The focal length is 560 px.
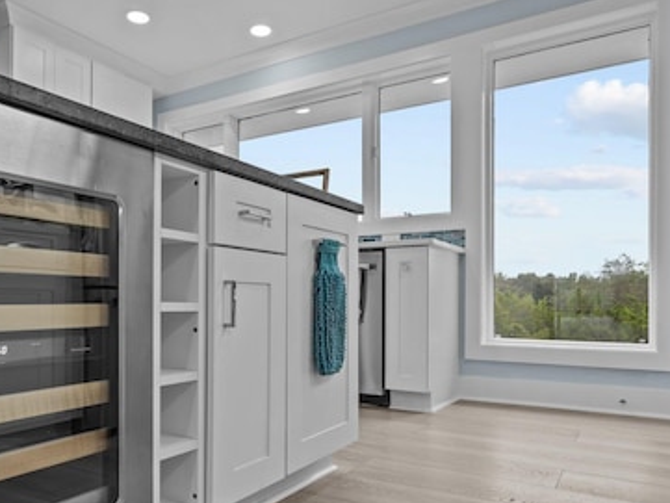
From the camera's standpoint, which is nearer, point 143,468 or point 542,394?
point 143,468

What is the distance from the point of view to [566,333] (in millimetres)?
3491

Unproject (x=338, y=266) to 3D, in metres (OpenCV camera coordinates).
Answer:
(0.01, 0.06, 1.90)

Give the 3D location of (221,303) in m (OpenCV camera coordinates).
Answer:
(-0.28, 0.13, 1.32)

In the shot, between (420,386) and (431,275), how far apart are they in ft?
2.04

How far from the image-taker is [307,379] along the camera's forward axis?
1699 mm

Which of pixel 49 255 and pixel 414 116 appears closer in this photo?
pixel 49 255

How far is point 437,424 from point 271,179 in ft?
5.85

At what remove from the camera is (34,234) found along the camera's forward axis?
0.91 m

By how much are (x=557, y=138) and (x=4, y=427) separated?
3540 mm

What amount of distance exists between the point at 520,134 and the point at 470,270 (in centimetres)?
92

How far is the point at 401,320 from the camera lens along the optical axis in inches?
127

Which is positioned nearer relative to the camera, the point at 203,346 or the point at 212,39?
the point at 203,346

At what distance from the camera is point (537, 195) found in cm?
369

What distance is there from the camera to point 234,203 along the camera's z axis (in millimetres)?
1393

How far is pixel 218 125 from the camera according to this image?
5.26m

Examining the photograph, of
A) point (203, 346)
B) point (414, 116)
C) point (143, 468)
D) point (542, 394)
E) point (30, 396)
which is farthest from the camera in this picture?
point (414, 116)

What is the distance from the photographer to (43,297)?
93cm

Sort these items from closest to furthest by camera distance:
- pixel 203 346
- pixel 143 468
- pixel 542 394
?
1. pixel 143 468
2. pixel 203 346
3. pixel 542 394

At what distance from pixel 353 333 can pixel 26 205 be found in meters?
1.28

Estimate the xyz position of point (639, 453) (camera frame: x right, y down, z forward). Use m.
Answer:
(1.20, 0.82, 2.33)

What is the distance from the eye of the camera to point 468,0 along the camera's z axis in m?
3.91

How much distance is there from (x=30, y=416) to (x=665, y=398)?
3.16m
